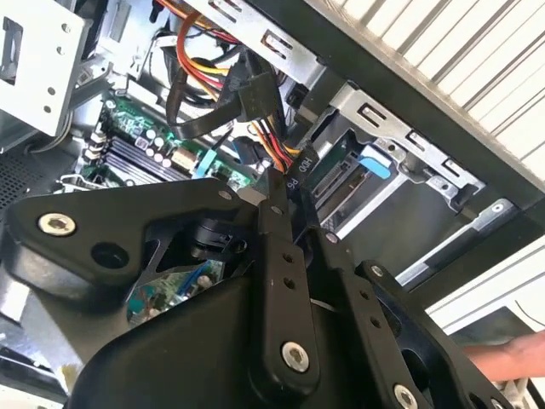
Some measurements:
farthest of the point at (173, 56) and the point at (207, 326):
The point at (173, 56).
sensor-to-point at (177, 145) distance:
32 centimetres.
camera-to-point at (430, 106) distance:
13 centimetres.
